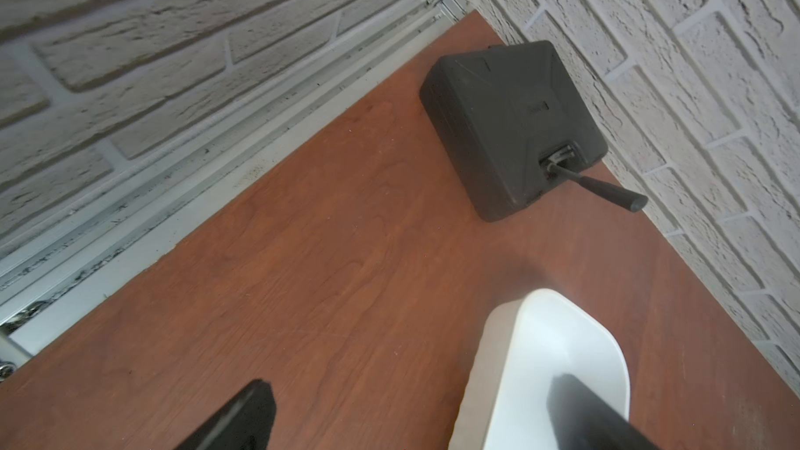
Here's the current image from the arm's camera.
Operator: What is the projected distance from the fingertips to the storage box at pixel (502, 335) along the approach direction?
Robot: ~14.3 cm
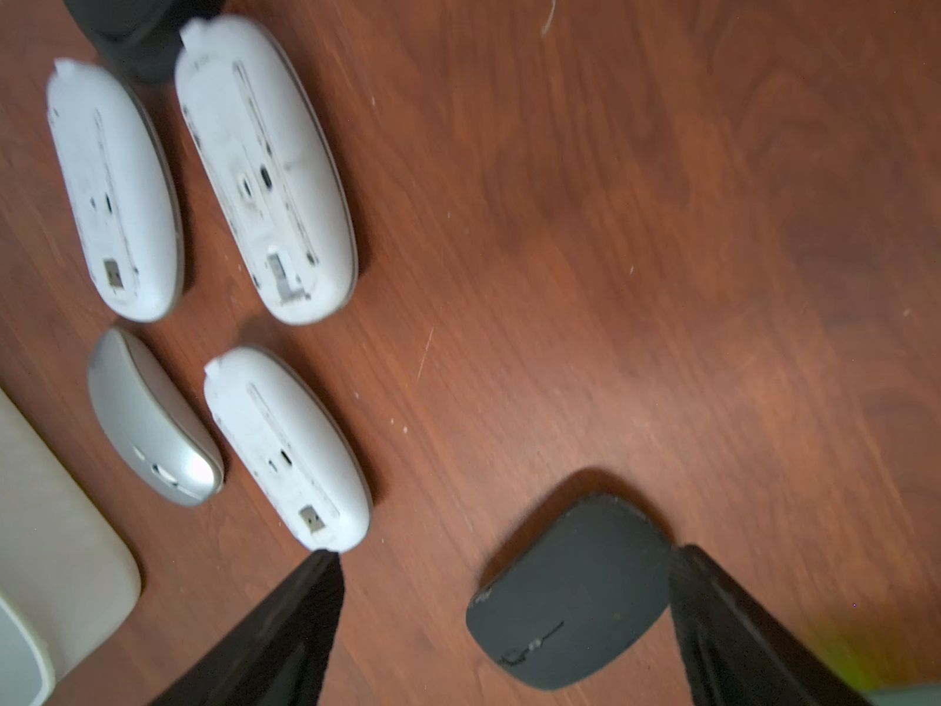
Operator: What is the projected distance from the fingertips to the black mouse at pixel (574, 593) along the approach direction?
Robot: ~5.5 cm
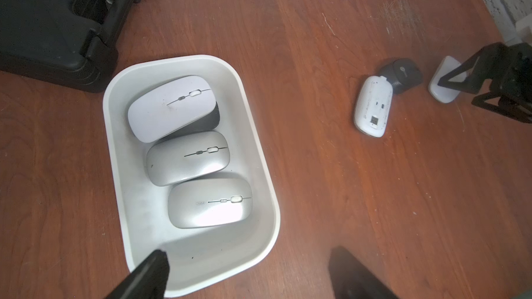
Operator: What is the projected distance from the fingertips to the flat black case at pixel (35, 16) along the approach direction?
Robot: ~20.8 cm
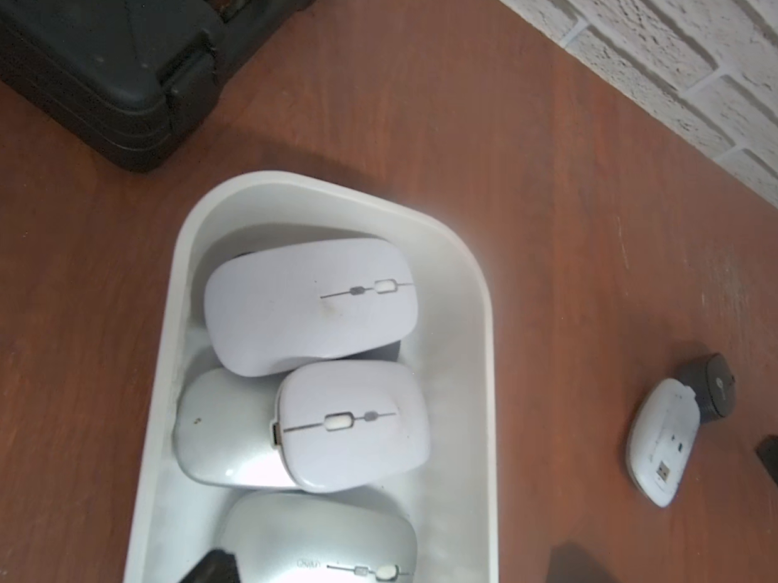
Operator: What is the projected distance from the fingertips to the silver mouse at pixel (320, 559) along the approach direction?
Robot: ~7.5 cm
